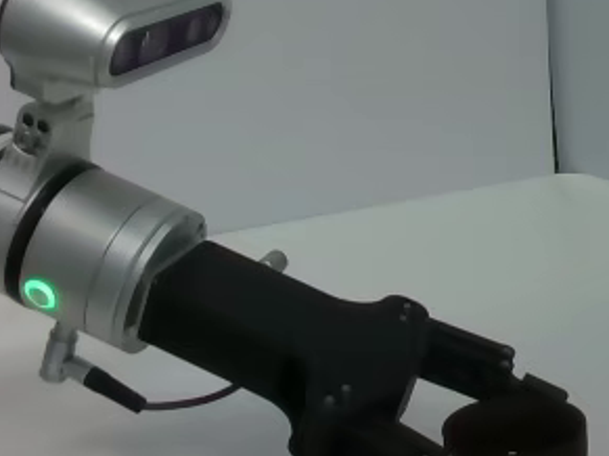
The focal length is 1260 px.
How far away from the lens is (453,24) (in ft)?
2.900

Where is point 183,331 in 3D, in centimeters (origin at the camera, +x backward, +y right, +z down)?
(-45.7, -4.2, 3.6)

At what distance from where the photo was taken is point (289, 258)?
31.10 inches

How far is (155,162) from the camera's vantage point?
0.840 metres

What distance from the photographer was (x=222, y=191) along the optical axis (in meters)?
0.859

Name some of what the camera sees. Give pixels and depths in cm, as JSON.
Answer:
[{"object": "cup", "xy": [522, 452], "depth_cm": 43.4}]

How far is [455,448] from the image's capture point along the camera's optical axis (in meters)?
0.439

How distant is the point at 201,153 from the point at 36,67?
407 mm

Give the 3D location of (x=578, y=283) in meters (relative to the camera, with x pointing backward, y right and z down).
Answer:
(-0.681, 0.149, 0.031)

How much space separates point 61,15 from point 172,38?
41mm

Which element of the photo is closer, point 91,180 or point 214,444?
point 91,180

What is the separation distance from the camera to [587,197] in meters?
0.865

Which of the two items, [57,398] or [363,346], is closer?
[363,346]

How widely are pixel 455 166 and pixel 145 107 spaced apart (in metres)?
0.227

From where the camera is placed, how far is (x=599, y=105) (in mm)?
886

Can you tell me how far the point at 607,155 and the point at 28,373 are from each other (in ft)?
1.462

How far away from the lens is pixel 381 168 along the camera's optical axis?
89.2 centimetres

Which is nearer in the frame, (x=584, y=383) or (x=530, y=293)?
(x=584, y=383)
